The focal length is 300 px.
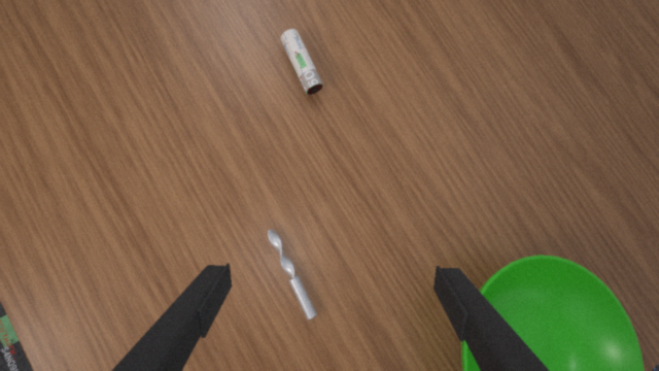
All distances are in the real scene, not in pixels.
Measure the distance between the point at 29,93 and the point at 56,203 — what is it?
0.113m

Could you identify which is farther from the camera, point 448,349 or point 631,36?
point 631,36

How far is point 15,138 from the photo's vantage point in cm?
27.9

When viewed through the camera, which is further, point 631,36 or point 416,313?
point 631,36

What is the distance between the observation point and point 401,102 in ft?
1.172

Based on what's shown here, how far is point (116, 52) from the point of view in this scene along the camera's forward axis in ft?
1.023

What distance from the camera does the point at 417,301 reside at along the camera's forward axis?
310 millimetres

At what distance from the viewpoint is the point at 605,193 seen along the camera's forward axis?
1.247 feet

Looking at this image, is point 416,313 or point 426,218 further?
point 426,218

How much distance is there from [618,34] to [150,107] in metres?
0.639

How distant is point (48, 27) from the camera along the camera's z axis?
30.5 cm

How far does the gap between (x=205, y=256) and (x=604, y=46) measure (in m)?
0.598

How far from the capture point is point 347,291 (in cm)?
30.0

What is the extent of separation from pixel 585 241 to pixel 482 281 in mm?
148

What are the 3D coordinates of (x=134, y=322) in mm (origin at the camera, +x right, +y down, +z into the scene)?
(-170, 119, 264)

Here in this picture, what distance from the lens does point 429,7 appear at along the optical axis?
0.395 meters

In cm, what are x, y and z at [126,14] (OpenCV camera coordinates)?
(-21.7, -18.2, 32.2)
